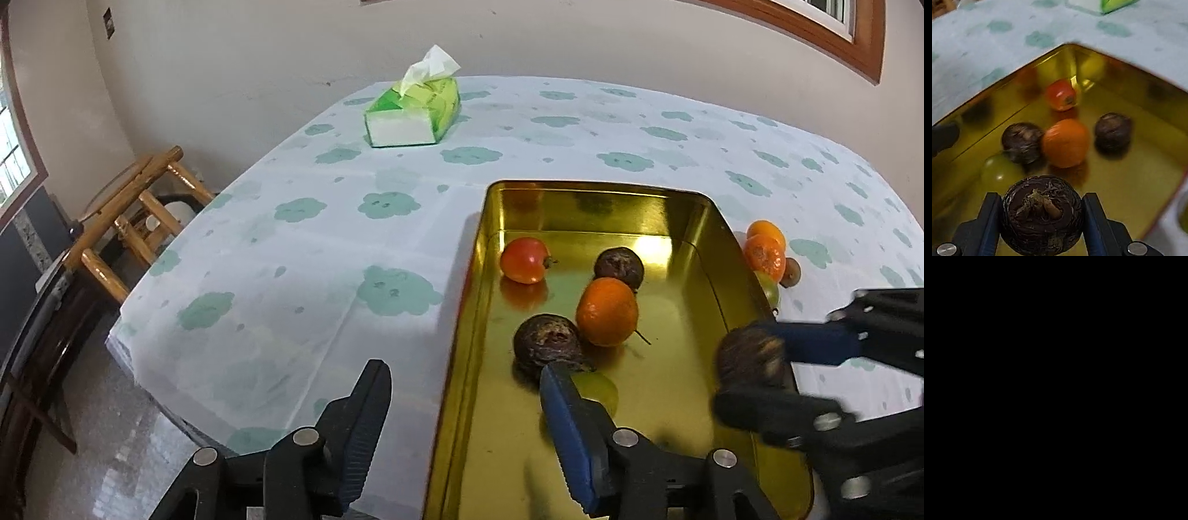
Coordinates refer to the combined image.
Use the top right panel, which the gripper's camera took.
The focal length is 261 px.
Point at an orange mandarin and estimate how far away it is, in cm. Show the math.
Position in the image: (1065, 142)
Edge pixels: (1041, 146), (1090, 141)
Apparent size = √((1090 - 1041)² + (146 - 141)²) = 49 px
Actual size ≈ 3.8 cm
Distance from the camera = focal length × actual size / apparent size = 261 × 3.8 / 49 = 20.2 cm
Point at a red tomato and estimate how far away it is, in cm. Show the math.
Position in the image: (1061, 95)
Edge pixels: (1054, 82), (1068, 110)
Apparent size = √((1068 - 1054)² + (110 - 82)²) = 31 px
Actual size ≈ 3.1 cm
Distance from the camera = focal length × actual size / apparent size = 261 × 3.1 / 31 = 26.1 cm
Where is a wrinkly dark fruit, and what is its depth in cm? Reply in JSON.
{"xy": [1041, 223], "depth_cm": 9.9}
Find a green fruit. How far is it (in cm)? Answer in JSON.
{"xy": [1000, 172], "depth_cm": 19.1}
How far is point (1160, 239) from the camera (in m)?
0.166
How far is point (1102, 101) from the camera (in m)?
0.266
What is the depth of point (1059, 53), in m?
0.266
